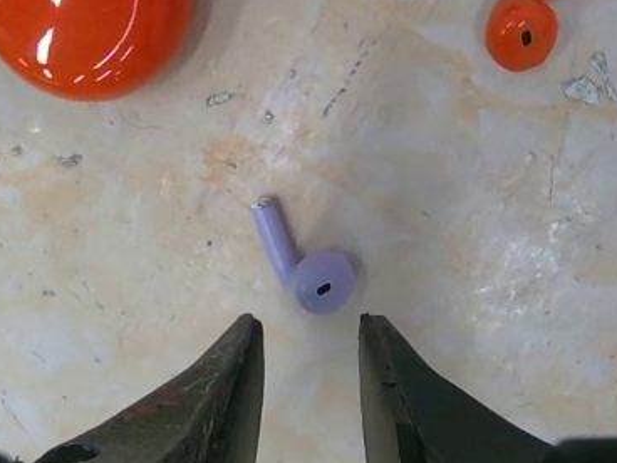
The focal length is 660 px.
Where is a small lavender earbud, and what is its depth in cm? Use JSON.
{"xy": [321, 280], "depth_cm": 16.3}
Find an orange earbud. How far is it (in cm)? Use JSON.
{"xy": [522, 26], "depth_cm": 13.8}
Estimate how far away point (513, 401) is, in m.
0.171
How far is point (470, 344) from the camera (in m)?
0.169
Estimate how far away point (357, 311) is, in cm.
17.0
